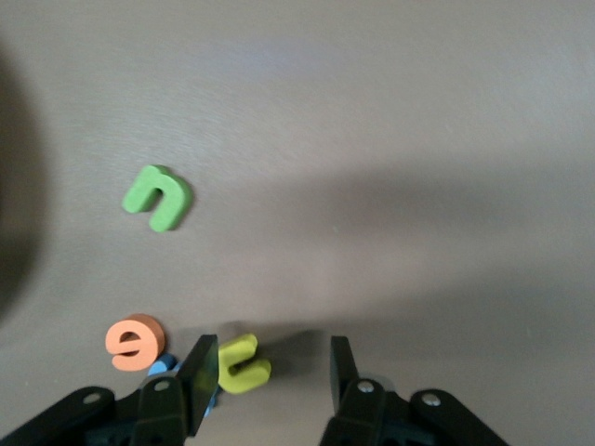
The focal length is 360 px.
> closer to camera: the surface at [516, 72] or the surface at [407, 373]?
The surface at [516, 72] is nearer the lens.
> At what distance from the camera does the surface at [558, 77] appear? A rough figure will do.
6 in, roughly.
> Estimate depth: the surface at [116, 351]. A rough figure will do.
The camera is 7 in from the surface at [116, 351].
